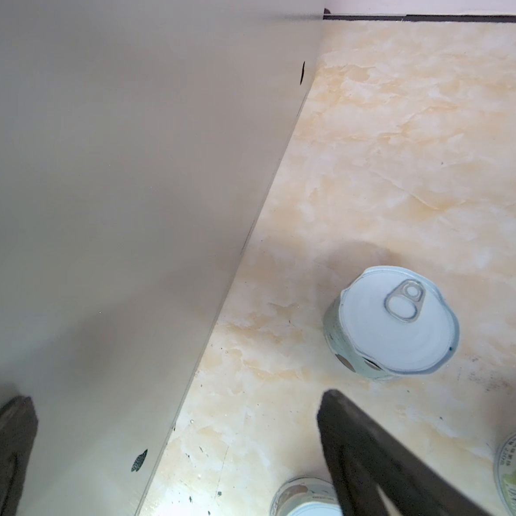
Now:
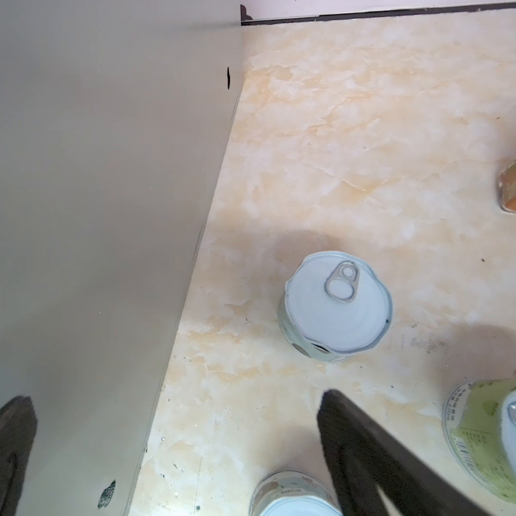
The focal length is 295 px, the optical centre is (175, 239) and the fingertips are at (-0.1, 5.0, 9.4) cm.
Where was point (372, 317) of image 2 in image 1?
[434, 342]
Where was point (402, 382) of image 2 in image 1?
[453, 415]
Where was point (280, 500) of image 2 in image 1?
[310, 504]
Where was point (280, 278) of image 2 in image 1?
[330, 286]
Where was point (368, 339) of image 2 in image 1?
[426, 363]
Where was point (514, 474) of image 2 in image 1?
out of view
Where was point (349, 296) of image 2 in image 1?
[410, 316]
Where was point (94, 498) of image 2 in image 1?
[129, 461]
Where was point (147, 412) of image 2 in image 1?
[179, 393]
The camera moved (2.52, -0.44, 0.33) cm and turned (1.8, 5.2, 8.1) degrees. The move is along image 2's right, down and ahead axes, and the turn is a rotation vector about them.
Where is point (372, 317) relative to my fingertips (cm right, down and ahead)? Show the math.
Match in image 1: (434, 342)
Lens distortion: small
Corrected for the turn = (434, 342) rotated by (-1.8, -5.2, -8.1) degrees = (403, 311)
Disparity in x = 403 - 372 = 31 px
Pixels from centre = 403 - 175 = 228 px
Depth = (focal length * move right - pixels from centre * move ahead) / disparity = (295 * 2.52 - 228 * 0.33) / 31 = (743.4 - 75.24) / 31 = 668.16 / 31 = 21.6 cm
Right of the camera: about 14.5 cm
Down from the camera: about 5.3 cm
From the fingertips = (right, down, depth) - fingertips = (14.5, 5.3, 21.6) - (-0.1, 5.0, 9.4) = (14.6, 0.3, 12.2) cm
Between the fingers? no
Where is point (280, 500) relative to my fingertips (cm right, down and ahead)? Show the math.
Match in image 1: (310, 504)
Lens distortion: small
Corrected for the turn = (310, 504) rotated by (-1.8, -5.2, -8.1) degrees = (318, 490)
Disparity in x = 318 - 280 = 38 px
Pixels from centre = 318 - 175 = 143 px
Depth = (focal length * move right - pixels from centre * move ahead) / disparity = (295 * 2.52 - 143 * 0.33) / 38 = (743.4 - 47.19) / 38 = 696.21 / 38 = 18.3 cm
Right of the camera: about 6.5 cm
Down from the camera: about 15.2 cm
From the fingertips = (right, down, depth) - fingertips = (6.5, 15.2, 18.3) - (-0.1, 5.0, 9.4) = (6.6, 10.2, 8.9) cm
Between the fingers? no
